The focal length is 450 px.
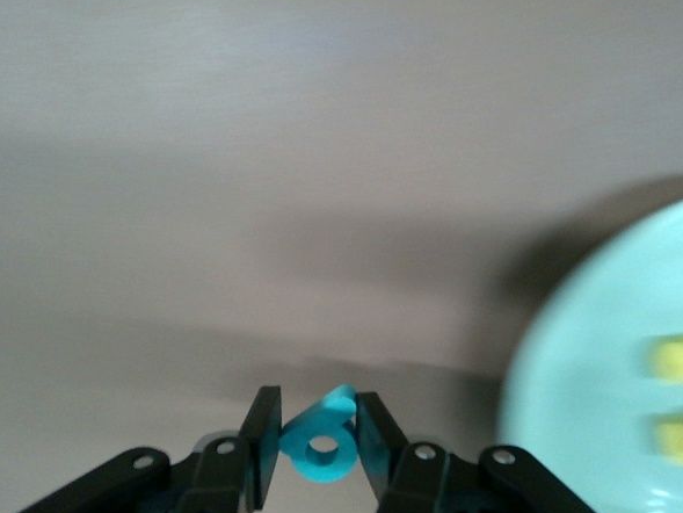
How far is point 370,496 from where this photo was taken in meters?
0.093

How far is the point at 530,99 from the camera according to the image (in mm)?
175

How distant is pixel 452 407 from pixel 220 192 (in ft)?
0.466

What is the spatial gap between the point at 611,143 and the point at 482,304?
8.4 centimetres

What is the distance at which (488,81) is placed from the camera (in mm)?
174

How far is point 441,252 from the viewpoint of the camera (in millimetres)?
191

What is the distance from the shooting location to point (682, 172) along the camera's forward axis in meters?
0.177

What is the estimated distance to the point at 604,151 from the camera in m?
0.177

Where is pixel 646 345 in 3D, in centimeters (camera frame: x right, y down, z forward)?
(13.2, 3.8, 18.9)

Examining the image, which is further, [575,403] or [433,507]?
[575,403]

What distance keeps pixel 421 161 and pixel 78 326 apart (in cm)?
17.1

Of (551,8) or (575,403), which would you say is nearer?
(551,8)

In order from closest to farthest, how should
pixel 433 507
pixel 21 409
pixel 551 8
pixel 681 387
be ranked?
pixel 433 507 < pixel 551 8 < pixel 681 387 < pixel 21 409

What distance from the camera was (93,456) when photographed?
0.224 metres

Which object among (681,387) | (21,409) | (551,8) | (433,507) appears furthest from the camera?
(21,409)

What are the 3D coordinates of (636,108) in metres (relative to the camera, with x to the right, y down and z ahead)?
(0.117, -0.059, 0.173)

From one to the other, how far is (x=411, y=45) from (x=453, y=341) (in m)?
0.125

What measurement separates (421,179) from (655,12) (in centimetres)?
10.8

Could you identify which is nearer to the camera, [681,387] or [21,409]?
[681,387]

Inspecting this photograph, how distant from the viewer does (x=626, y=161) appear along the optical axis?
0.177 metres

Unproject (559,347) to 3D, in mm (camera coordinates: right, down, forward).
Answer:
(92, 39, 187)

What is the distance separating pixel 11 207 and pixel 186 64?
10.0 centimetres

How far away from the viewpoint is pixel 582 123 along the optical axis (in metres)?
0.175
